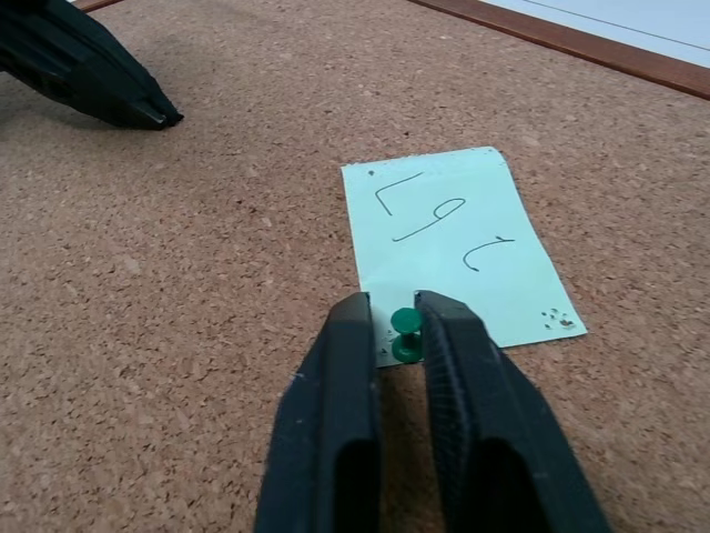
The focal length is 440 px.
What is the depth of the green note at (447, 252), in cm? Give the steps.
Physical size: about 5.1 cm
Edge pixels: (356, 267), (539, 238)
Apparent size = sqrt((539 - 356)^2 + (267 - 238)^2) = 185 px
Distance = focal length * physical size / apparent size = 440 * 5.1 / 185 = 12.1 cm
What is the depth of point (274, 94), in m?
0.18
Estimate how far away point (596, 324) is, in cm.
10.4
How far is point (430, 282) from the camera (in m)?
0.12
